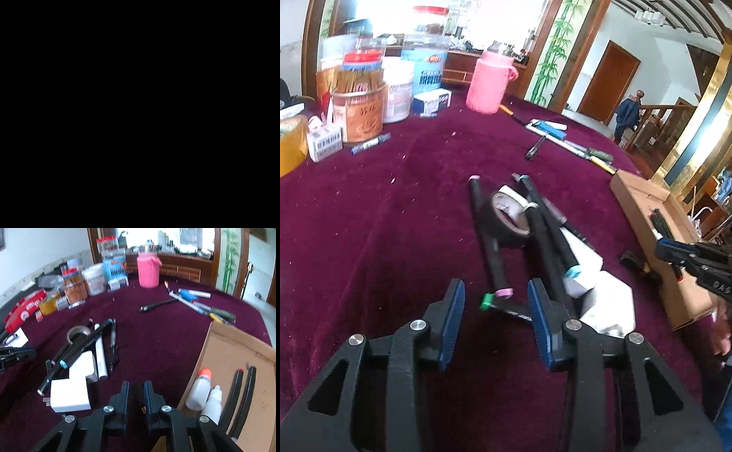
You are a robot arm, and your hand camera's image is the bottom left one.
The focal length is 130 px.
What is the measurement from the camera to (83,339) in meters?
0.220

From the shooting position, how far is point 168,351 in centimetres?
22.5

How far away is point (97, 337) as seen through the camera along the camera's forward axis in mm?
246

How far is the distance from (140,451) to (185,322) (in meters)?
0.276

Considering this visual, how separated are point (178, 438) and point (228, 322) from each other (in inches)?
13.09

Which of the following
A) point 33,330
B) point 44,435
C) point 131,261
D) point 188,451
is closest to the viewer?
point 188,451

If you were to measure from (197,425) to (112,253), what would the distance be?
54.8 centimetres

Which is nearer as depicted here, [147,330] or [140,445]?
[140,445]

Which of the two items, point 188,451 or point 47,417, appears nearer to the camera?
point 188,451

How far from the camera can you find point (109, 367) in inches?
8.17

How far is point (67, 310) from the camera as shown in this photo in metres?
0.396

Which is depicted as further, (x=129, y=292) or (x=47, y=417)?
(x=129, y=292)

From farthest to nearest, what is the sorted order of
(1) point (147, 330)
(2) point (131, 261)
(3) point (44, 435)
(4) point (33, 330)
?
(2) point (131, 261) > (4) point (33, 330) > (1) point (147, 330) > (3) point (44, 435)

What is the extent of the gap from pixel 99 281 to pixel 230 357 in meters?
0.475

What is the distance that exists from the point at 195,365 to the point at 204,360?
0.067ft

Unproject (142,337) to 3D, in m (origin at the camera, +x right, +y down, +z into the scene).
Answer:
(0.010, -0.005, 0.256)

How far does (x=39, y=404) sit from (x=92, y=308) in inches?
12.30

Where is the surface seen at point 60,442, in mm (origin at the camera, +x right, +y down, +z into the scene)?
(-40, 51, 39)

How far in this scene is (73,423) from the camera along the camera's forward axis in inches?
2.16

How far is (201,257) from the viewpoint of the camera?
80.8cm

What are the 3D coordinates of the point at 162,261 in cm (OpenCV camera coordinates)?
(22.5, -72.7, 97.9)

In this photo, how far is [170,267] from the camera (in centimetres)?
97.8

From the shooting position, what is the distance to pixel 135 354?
0.739 ft
